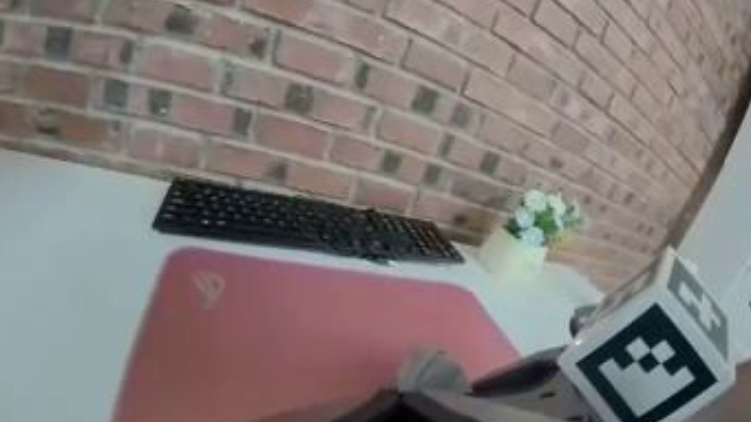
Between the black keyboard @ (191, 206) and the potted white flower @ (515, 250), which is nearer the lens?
The black keyboard is the nearer one.
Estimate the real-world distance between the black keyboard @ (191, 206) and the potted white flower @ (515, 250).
They're about 506 millimeters apart.
